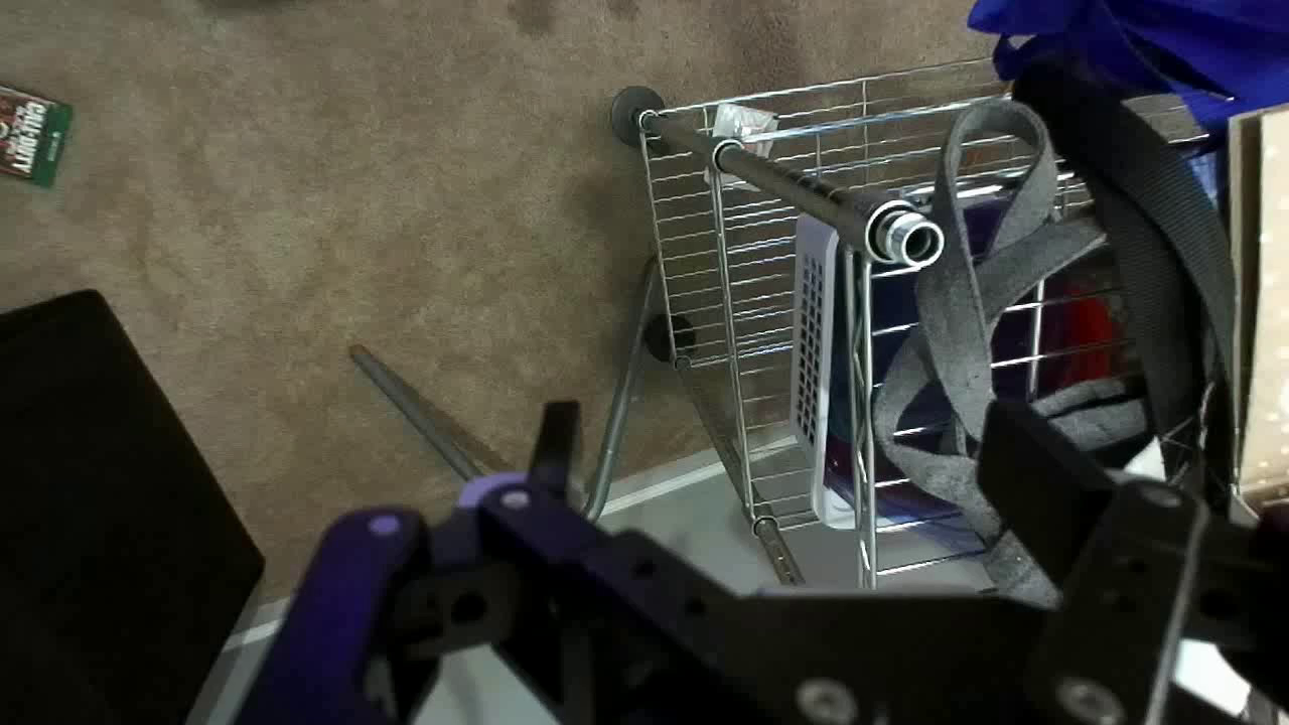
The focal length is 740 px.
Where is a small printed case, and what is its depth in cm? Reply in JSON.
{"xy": [34, 137], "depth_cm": 110.6}
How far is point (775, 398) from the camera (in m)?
1.472
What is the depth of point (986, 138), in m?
0.356
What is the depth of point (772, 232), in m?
1.233
